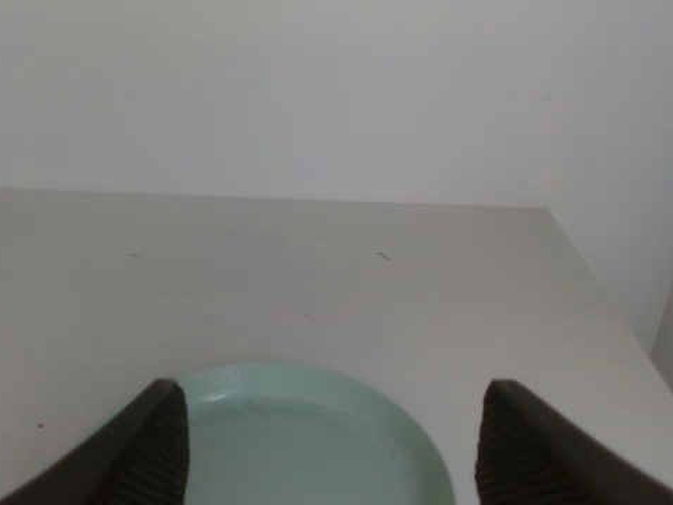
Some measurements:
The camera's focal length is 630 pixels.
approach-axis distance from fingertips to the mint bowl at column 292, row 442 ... 18 centimeters.
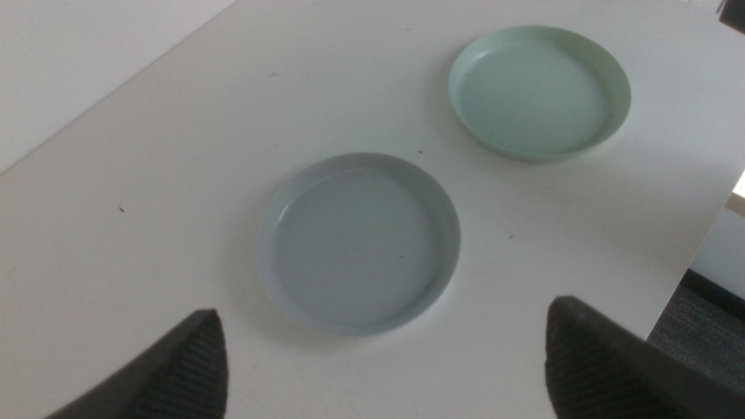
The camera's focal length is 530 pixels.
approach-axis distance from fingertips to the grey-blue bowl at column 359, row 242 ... 35 centimeters.
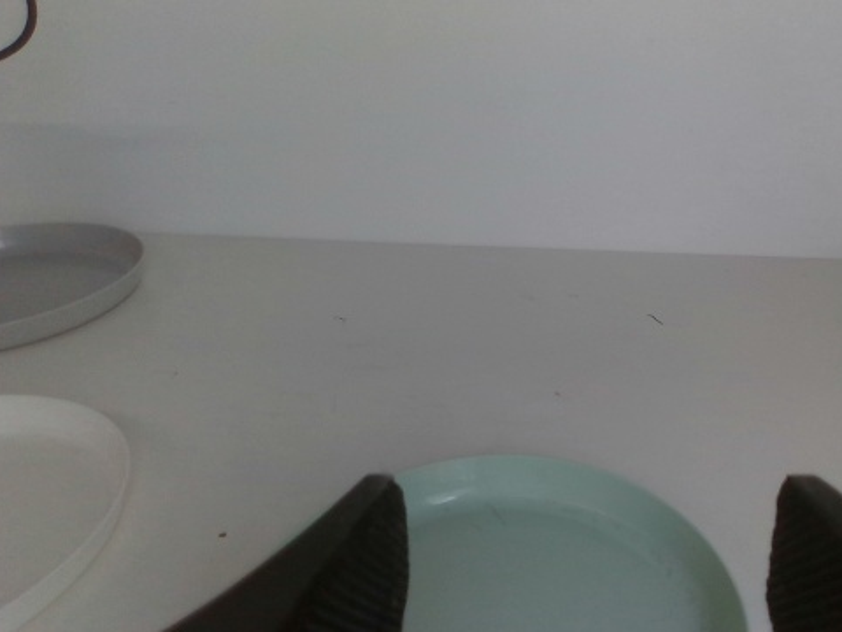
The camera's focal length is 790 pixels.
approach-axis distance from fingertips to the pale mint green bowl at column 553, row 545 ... 19 centimeters.
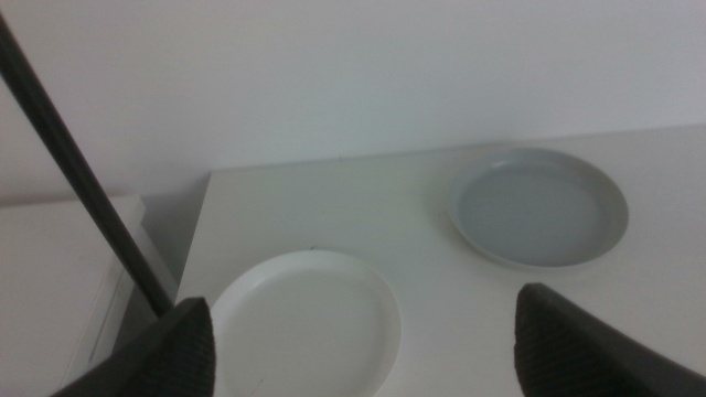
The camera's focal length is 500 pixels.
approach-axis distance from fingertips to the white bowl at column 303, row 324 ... 31 centimeters.
